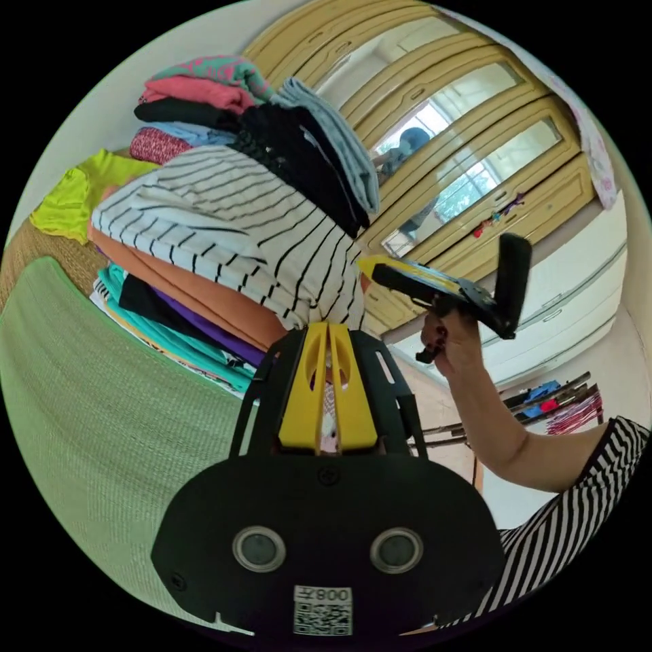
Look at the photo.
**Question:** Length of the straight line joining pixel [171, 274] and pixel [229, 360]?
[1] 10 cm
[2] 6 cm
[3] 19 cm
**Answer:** 1

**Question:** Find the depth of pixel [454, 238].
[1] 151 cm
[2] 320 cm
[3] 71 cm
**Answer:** 3

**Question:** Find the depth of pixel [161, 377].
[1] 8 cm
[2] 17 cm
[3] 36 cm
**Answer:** 2

